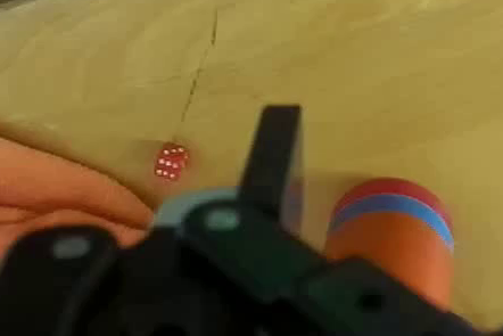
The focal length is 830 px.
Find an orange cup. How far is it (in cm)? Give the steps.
Pixel: (390, 227)
Opposite edges: (335, 204), (452, 256)
Apparent size = √((452 − 335)² + (256 − 204)²) = 128 px
Physical size ≈ 7.4 cm
Depth = focal length × physical size / apparent size = 830 × 7.4 / 128 = 48.0 cm
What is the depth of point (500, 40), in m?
0.459
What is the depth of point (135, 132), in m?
0.499
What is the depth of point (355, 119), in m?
0.484
